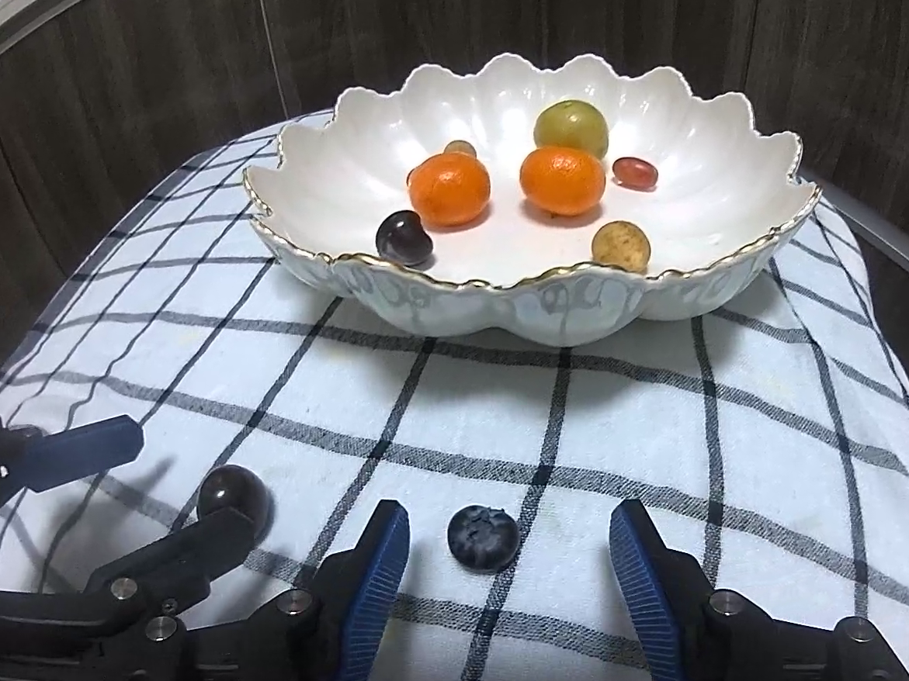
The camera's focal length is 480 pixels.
### From the camera, which is not to the left of the other, the blueberry or the dark grape at (234, 494)?
the blueberry

### Suppose the image is cut down the middle and the two halves trade places. Would the dark grape at (234, 494) then sit in the right-hand half?
yes

### Would turning the camera right swing it toward or away from the checked cloth at (774, 436)?
toward

